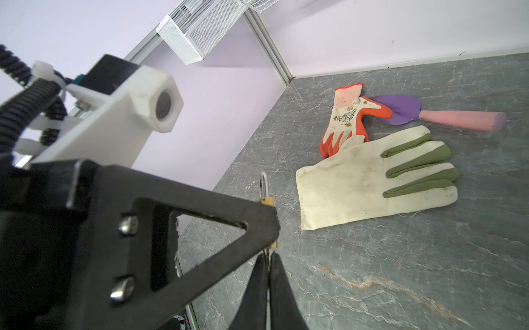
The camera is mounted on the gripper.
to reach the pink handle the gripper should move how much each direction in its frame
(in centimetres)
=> right: 29.7, up: 0.9, forward: 21.6
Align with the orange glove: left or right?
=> right
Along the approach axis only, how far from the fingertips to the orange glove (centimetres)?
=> 35.4
